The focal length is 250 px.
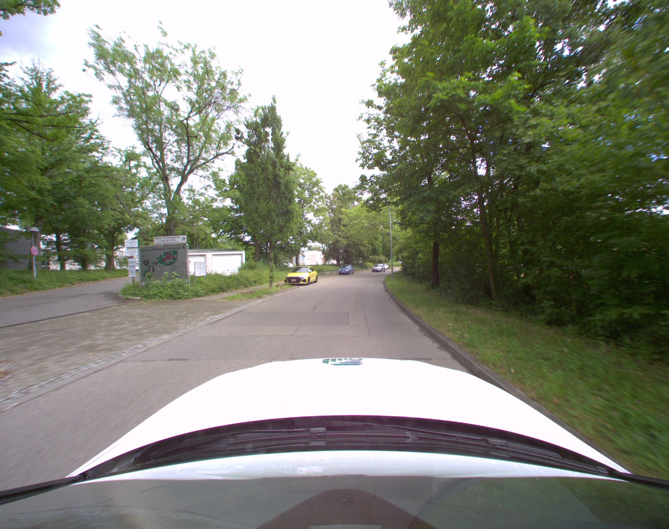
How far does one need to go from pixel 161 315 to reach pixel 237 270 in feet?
43.7

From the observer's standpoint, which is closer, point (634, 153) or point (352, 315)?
point (634, 153)

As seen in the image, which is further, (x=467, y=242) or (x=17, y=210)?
(x=17, y=210)

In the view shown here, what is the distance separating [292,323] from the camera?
6732mm

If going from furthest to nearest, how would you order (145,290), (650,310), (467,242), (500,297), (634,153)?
1. (145,290)
2. (467,242)
3. (500,297)
4. (650,310)
5. (634,153)

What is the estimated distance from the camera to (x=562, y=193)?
4.46 m

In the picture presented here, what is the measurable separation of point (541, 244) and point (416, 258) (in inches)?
561

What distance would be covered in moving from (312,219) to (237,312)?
28.1 meters

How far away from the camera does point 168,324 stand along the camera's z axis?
680 cm

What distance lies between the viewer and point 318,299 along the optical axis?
11.3m

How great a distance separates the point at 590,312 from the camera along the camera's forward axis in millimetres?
4726

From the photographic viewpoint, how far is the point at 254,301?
34.8ft

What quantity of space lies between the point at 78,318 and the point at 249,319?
580 centimetres

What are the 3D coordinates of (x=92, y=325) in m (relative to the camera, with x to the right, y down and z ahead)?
(-6.81, 1.70, 6.90)

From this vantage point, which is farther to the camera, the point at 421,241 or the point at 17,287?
the point at 17,287

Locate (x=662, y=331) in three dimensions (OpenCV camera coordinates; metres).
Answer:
(4.49, 0.94, 3.47)

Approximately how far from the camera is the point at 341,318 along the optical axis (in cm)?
723

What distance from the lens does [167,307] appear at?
9609 millimetres

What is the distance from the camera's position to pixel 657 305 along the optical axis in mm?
3638

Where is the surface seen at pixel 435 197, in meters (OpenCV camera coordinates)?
(2.80, -1.87, 7.27)

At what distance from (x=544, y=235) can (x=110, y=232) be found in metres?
39.1

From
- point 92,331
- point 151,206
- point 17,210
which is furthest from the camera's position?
point 17,210

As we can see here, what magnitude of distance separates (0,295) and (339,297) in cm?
1927
